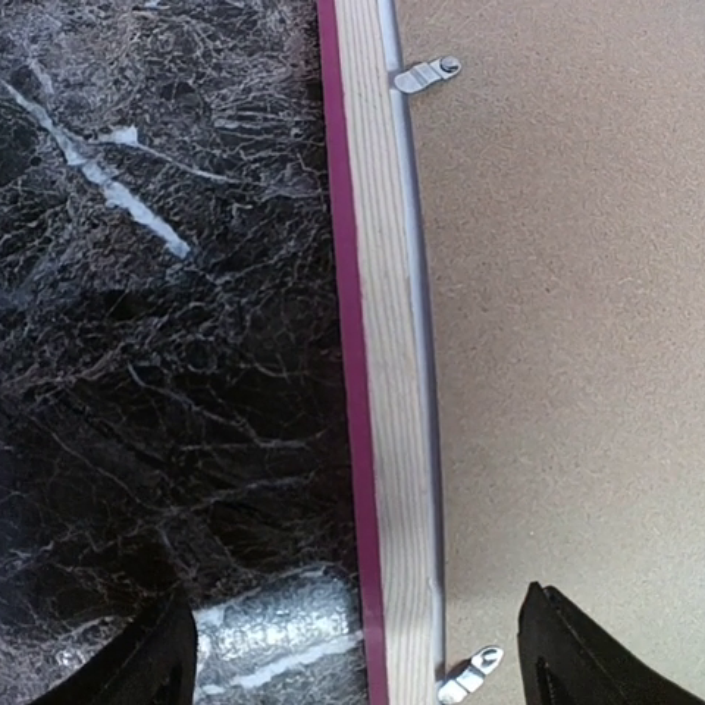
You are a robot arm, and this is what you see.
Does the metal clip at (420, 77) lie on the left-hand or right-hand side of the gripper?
right
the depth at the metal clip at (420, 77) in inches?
5.6 inches
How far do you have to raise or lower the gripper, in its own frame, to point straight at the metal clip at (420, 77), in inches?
4.3 inches up
